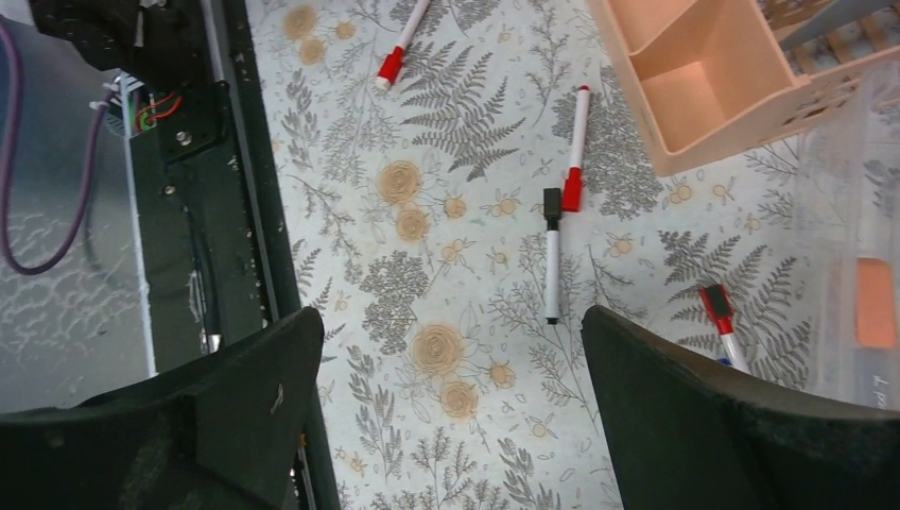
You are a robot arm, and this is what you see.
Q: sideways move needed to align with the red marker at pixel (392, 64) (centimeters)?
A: Left by 5.6 cm.
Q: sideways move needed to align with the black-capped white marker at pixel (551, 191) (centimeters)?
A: Right by 7.5 cm.
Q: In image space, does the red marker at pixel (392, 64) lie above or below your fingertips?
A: Above.
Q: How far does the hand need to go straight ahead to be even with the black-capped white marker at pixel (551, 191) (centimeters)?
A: Roughly 18.6 cm.
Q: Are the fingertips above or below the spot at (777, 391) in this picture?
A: Above.
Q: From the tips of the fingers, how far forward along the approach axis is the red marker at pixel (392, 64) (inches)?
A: Roughly 12.5 in.
